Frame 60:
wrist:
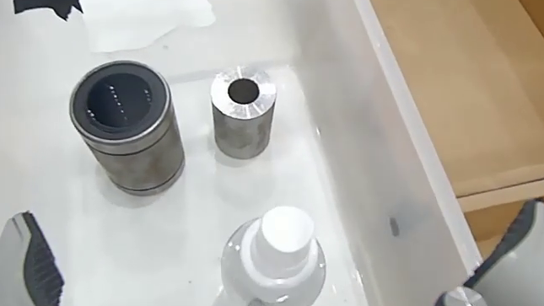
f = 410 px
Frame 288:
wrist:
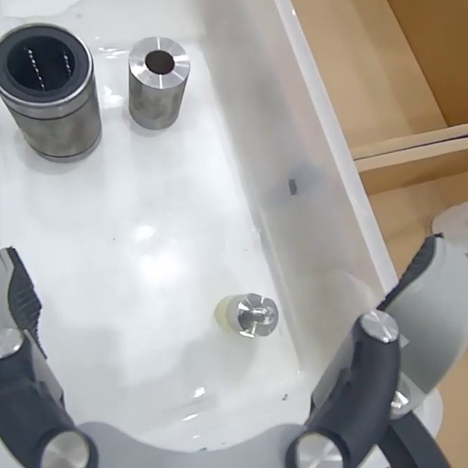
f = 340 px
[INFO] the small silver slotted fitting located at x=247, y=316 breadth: 25 millimetres
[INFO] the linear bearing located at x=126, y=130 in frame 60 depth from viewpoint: 200 millimetres
